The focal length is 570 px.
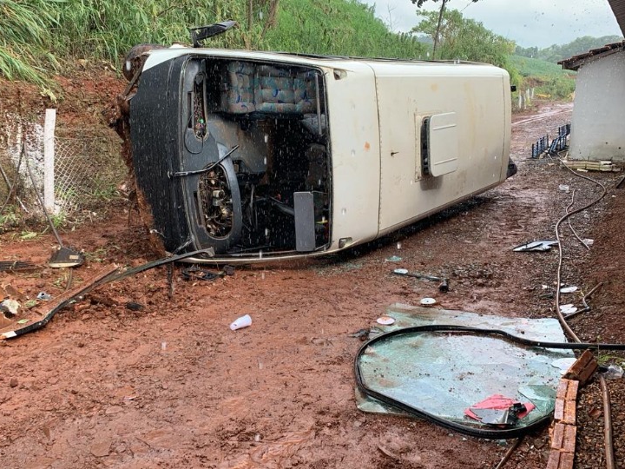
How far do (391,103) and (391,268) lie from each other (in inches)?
69.0

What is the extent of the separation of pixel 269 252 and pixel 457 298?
2.03 meters

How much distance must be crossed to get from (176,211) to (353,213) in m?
1.76

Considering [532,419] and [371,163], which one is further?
[371,163]

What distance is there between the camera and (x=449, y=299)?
5310mm

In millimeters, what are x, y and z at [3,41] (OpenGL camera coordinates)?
(-4540, 2834, -8282)

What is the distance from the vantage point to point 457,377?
3790 mm

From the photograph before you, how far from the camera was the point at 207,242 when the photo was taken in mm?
5761

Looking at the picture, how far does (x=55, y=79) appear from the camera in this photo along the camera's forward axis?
8339 millimetres

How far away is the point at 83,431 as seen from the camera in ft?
10.6

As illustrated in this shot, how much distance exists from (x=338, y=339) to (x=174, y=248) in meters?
2.15

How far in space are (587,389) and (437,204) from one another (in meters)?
4.16

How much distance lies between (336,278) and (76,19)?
6.55 metres

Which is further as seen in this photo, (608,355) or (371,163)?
(371,163)

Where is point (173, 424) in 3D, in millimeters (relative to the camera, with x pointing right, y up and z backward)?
(-809, -1101, -3311)

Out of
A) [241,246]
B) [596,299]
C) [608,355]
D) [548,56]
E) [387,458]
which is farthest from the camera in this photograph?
[548,56]

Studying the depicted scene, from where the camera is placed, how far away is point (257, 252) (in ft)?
20.2

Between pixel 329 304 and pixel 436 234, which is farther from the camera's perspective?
pixel 436 234

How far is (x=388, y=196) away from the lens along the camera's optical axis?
619 cm

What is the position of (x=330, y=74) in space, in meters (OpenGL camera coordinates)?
(0.17, 1.53, -5.49)

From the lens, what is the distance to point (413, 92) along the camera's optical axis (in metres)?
6.49

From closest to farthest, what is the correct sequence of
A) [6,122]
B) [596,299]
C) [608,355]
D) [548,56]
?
[608,355], [596,299], [6,122], [548,56]

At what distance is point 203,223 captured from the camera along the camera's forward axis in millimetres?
5709
